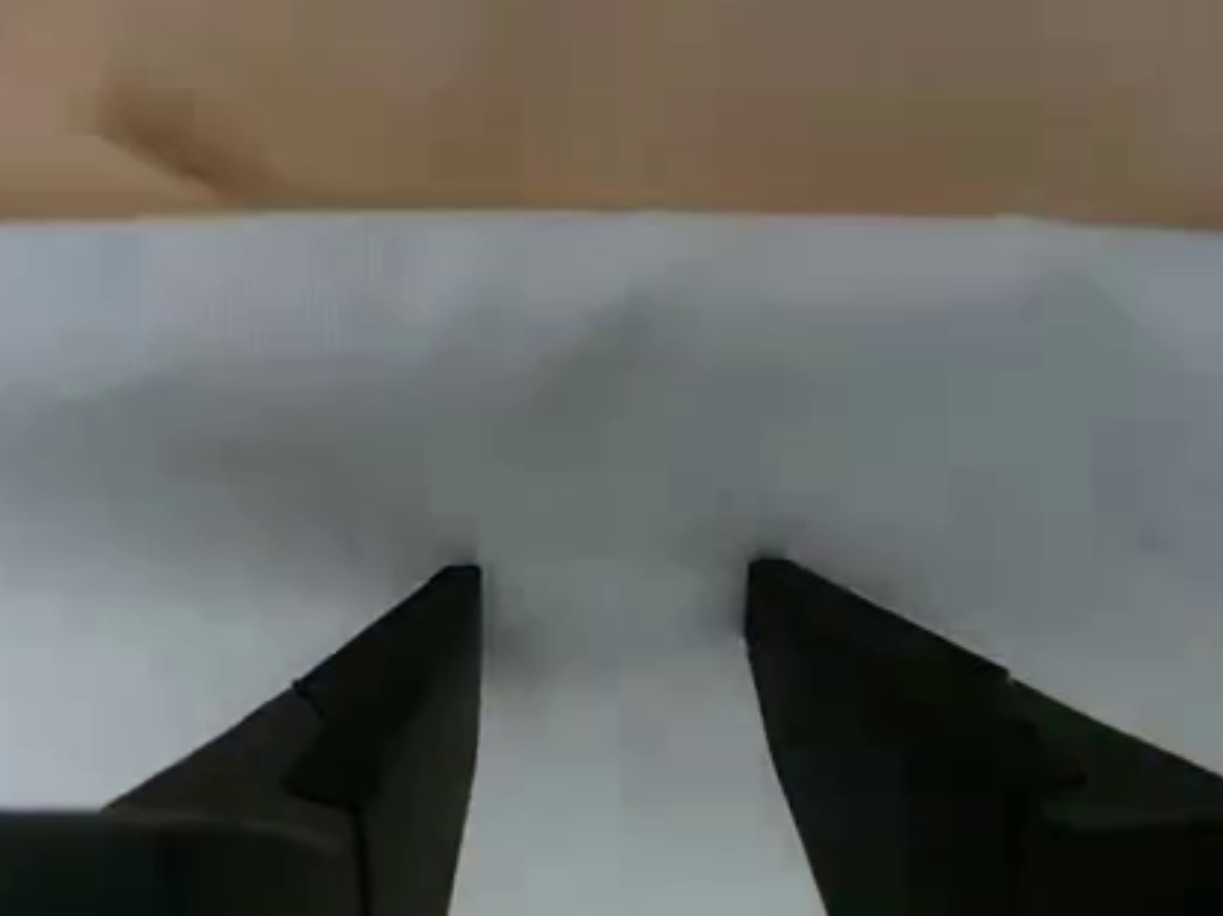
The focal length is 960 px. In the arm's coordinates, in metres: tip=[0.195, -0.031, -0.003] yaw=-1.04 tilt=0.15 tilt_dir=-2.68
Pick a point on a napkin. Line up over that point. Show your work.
Napkin: pixel (526, 375)
Going straight down, the gripper lands at: (617, 578)
Offset right in the image: about -0.010 m
Offset up in the image: about 0.027 m
Image right, in the arm's axes = (cos(yaw), sin(yaw)) = (cos(-1.04), sin(-1.04)) = (0.506, -0.862)
Image up, in the arm's axes = (-sin(yaw), cos(yaw)) = (0.862, 0.506)
Move = offset right * image right + offset up * image up = -0.010 * (0.506, -0.862) + 0.027 * (0.862, 0.506) = (0.018, 0.022) m
Goal = tip + move = (0.195, -0.031) + (0.018, 0.022) = (0.213, -0.009) m
Distance to move = sqrt(0.018^2 + 0.022^2) = 0.028 m
Lined up before moving (within 0.02 m)? 0.028 >= 0.02, so no
